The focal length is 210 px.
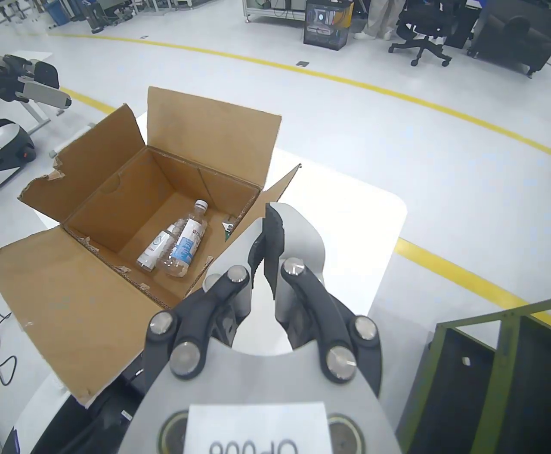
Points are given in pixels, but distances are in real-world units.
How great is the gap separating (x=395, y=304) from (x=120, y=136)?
117.1cm

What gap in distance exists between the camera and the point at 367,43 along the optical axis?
237.9 centimetres

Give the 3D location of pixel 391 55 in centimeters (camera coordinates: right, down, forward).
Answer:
(142.5, -191.3, 219.7)

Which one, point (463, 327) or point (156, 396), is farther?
point (463, 327)

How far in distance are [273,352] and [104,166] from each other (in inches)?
18.60

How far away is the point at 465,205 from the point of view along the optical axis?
1173 millimetres

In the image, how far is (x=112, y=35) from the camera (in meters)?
3.209

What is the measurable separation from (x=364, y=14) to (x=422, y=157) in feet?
9.144

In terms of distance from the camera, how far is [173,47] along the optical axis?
103.91 inches

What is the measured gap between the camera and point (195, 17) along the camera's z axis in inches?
126.69

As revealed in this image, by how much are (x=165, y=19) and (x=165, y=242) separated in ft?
15.998

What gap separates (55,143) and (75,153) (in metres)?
2.257

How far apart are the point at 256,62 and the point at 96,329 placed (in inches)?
108.42

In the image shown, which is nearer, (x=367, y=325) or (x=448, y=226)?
(x=367, y=325)

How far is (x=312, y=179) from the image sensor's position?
0.568 meters

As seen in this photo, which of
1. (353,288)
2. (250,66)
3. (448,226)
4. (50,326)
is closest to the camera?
(50,326)

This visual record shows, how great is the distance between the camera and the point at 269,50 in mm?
2370

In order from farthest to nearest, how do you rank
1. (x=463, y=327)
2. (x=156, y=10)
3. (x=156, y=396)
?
(x=156, y=10), (x=463, y=327), (x=156, y=396)

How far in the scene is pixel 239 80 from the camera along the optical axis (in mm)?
2058

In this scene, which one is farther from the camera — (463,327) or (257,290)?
(463,327)

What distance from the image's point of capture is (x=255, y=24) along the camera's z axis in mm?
2850

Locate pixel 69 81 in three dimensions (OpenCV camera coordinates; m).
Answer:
(-2.535, -1.795, 2.414)

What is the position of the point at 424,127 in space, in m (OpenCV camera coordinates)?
(1.251, -0.750, 1.549)
